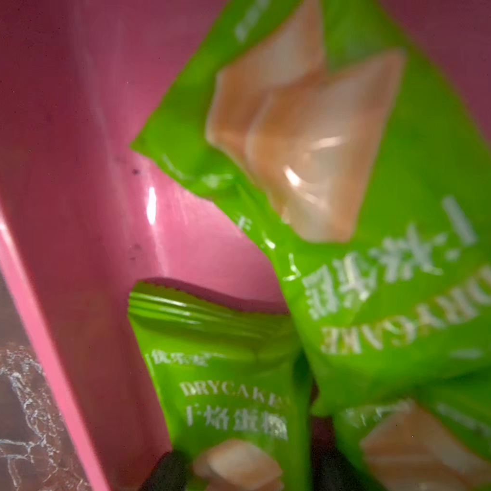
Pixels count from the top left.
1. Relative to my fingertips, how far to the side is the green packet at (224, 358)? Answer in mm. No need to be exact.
7 millimeters to the left
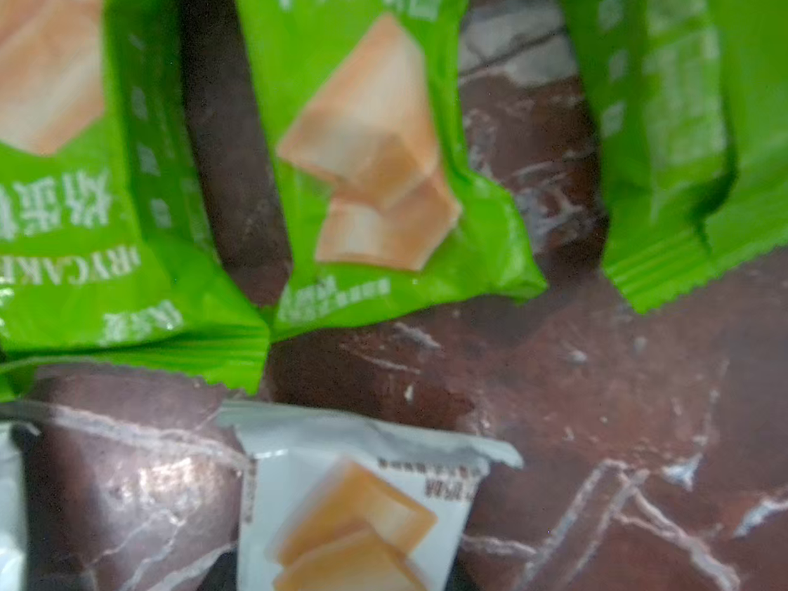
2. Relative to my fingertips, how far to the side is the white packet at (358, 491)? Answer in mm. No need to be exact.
4 millimeters to the right
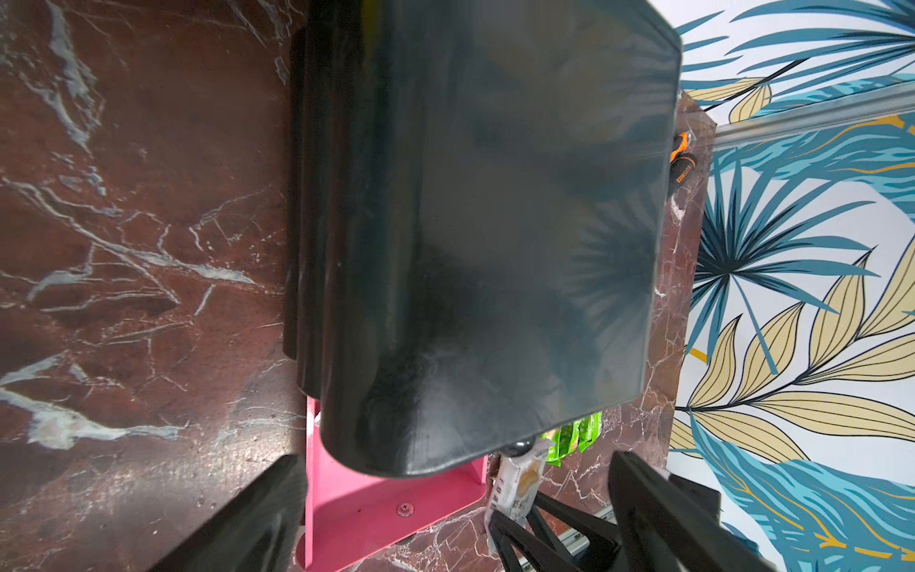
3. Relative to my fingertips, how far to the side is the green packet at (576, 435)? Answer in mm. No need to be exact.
167 millimeters to the right
